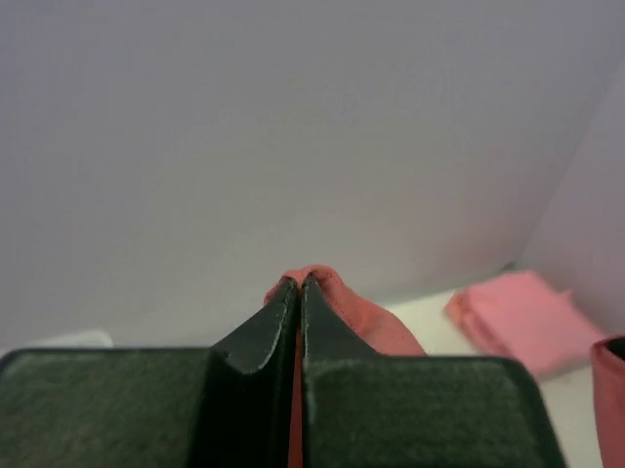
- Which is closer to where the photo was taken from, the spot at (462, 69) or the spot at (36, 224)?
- the spot at (36, 224)
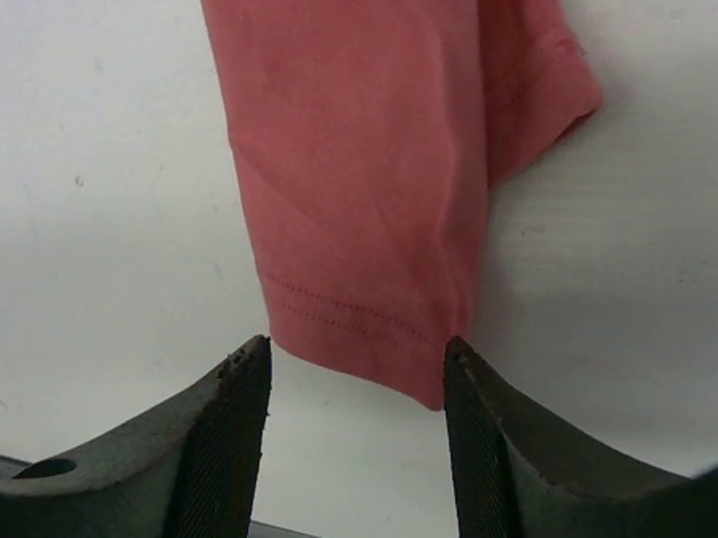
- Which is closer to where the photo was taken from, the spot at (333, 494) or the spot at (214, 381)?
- the spot at (214, 381)
